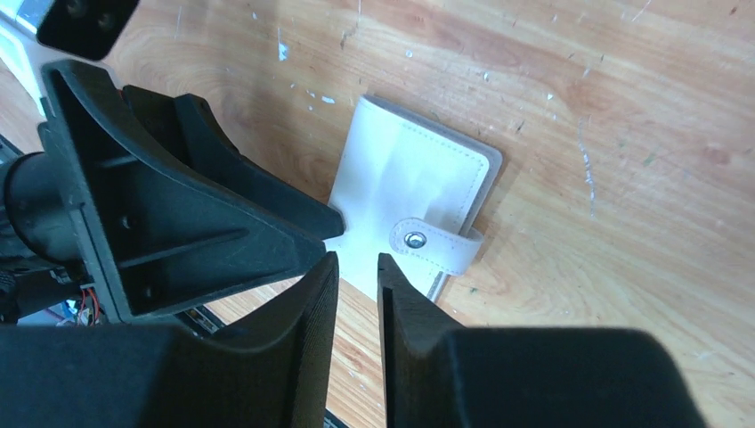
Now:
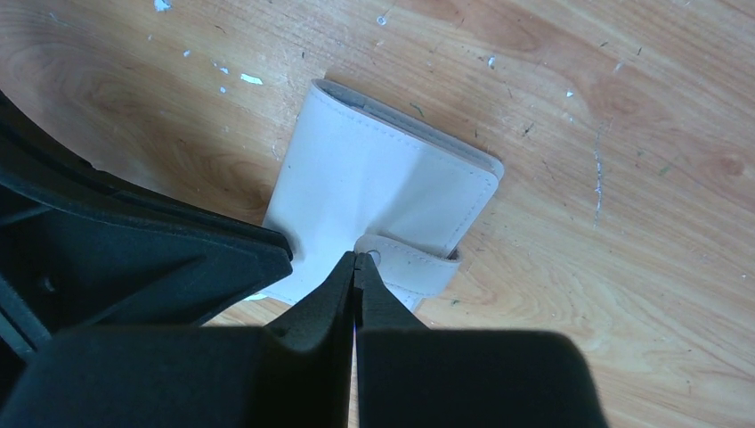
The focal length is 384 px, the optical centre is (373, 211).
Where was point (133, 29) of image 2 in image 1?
[265, 73]
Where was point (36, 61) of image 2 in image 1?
[214, 97]
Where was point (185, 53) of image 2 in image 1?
[291, 86]
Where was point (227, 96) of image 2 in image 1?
[313, 112]
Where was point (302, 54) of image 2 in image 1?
[359, 81]
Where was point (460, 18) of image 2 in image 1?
[461, 47]
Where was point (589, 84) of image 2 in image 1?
[565, 87]
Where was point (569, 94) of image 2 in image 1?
[549, 96]
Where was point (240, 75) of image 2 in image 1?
[322, 97]
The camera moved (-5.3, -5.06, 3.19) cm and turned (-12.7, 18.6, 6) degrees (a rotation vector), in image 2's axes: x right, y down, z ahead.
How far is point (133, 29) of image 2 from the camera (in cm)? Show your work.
Match in image 1: (265, 73)
Lens distortion: small
Without the rotation = (265, 73) rotated by (12.7, -18.6, -6) degrees = (59, -48)
Shift in y = -48 - 29 = -77 px
Pixels from centre = -48 - 211 = -259 px
Depth = (focal length * move down - pixels from centre * move ahead) / shift = (384 * (-5.06) - (-259) * 3.19) / (-77) = (-1943.04 - (-826.21)) / (-77) = -1116.83 / (-77) = 14.5 cm
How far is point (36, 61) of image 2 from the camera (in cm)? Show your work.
Match in image 1: (214, 97)
Lens distortion: small
Without the rotation = (214, 97) rotated by (12.7, -18.6, -6) degrees = (-15, -16)
Shift in y = -16 - 61 = -77 px
Pixels from centre = -16 - 211 = -227 px
Depth = (focal length * move down - pixels from centre * move ahead) / shift = (384 * (-5.06) - (-227) * 3.19) / (-77) = (-1943.04 - (-724.13)) / (-77) = -1218.91 / (-77) = 15.8 cm
